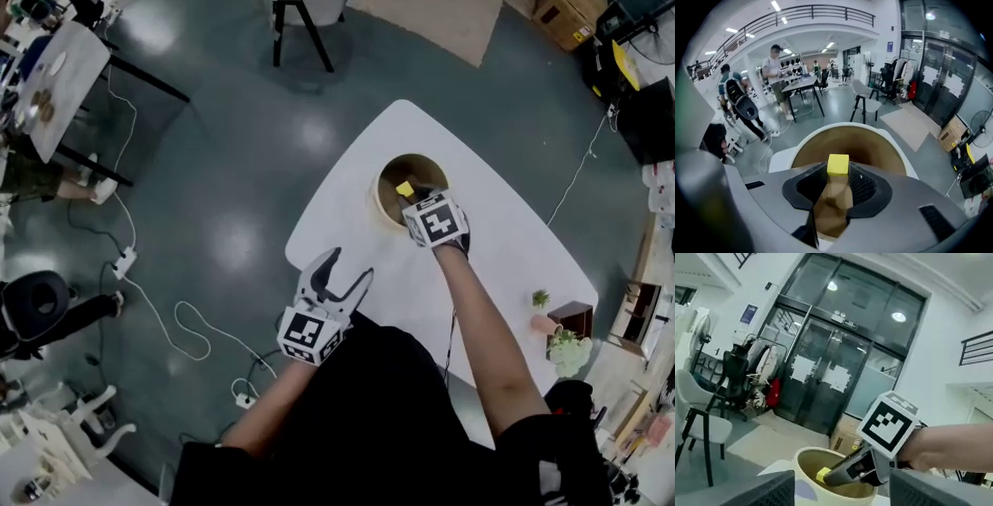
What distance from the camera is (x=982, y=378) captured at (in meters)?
2.304

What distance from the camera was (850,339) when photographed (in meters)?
3.634

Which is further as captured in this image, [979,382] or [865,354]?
[865,354]

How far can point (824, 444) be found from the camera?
2908mm

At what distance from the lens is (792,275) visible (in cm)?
377.2

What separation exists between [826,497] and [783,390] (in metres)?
3.521

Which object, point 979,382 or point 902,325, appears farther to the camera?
point 902,325

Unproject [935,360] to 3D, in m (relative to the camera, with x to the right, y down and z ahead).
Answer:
(2.439, -0.500, 3.369)

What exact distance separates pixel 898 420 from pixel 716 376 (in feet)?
12.706

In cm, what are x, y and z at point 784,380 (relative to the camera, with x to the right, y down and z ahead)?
(-114.1, 1.2, 353.5)

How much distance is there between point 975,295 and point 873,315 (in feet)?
9.697

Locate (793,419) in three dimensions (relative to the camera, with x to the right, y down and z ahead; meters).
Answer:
(-0.938, 0.918, 3.473)

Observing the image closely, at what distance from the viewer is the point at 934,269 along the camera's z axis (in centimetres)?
309.5

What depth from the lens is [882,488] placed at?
1.972m

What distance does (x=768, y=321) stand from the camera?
3.697m

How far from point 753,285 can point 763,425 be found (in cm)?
329.8

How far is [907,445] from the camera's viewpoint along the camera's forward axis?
0.633ft

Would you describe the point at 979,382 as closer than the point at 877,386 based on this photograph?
Yes

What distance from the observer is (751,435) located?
80.42 inches

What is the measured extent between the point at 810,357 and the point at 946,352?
3367 millimetres

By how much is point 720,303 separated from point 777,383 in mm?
2647
